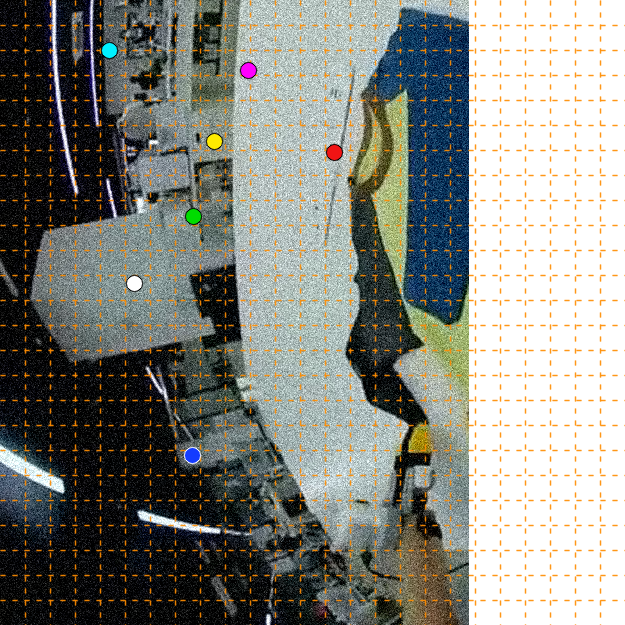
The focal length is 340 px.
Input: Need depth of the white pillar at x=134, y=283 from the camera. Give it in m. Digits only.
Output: 2.87
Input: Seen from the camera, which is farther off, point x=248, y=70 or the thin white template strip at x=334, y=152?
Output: point x=248, y=70
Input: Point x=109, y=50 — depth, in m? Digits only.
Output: 4.36
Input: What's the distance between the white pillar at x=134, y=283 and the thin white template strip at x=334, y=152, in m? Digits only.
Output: 2.65
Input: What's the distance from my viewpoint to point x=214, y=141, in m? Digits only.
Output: 2.13
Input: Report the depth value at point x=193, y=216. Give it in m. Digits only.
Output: 2.63
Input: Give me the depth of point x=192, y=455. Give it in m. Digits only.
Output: 5.92
